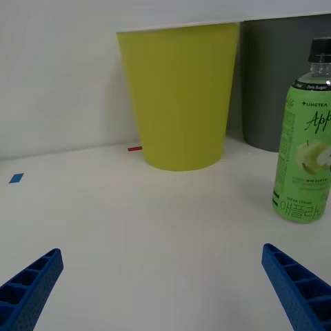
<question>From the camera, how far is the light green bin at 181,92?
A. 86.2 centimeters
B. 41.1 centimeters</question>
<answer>B</answer>
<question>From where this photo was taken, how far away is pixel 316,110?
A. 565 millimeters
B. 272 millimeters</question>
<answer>B</answer>
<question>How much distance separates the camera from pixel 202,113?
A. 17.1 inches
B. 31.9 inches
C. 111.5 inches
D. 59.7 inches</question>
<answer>A</answer>
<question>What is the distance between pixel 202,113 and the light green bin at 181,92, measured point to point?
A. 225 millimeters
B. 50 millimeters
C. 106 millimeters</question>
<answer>B</answer>
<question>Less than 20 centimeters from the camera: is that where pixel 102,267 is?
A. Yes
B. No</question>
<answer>B</answer>
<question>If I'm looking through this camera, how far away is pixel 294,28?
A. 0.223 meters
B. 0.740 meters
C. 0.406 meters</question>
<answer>C</answer>
